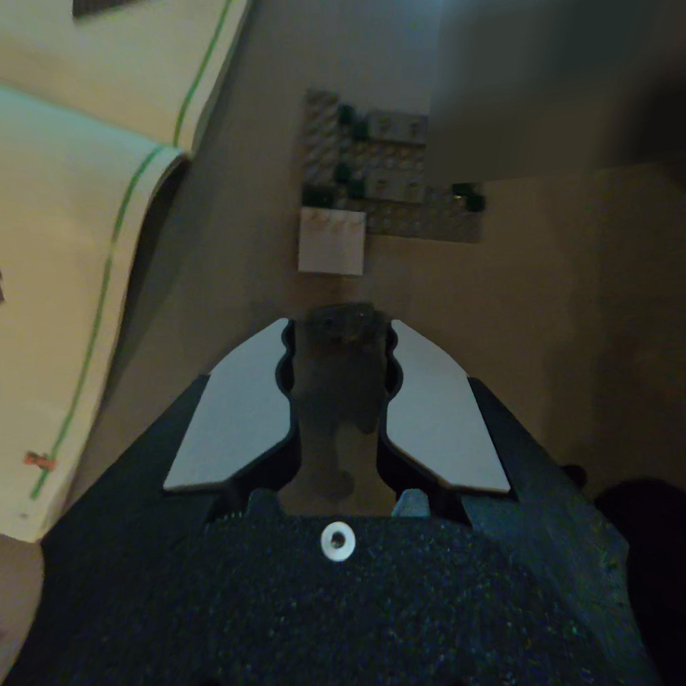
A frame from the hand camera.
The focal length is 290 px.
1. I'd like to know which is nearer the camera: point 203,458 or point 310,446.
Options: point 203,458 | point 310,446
point 203,458
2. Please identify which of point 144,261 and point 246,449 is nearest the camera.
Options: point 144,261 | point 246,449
point 246,449
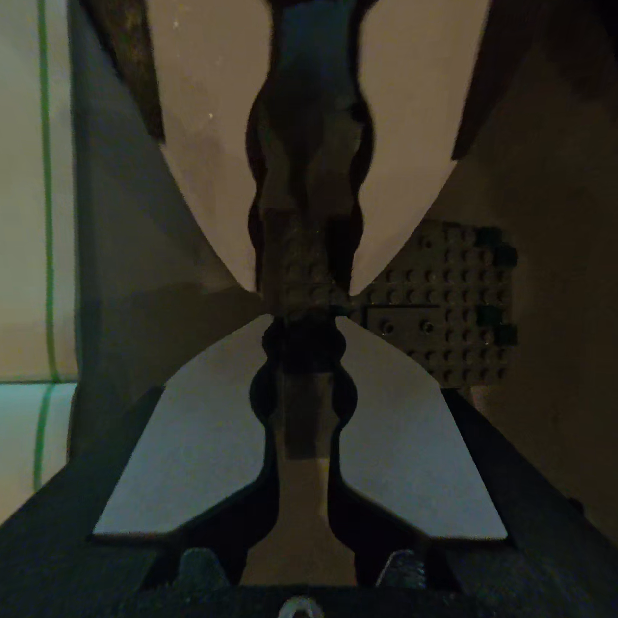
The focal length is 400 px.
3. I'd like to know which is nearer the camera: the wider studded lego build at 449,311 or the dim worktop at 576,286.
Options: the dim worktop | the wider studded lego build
the wider studded lego build
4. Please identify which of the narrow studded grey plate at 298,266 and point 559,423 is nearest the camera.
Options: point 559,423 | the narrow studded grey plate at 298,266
the narrow studded grey plate at 298,266
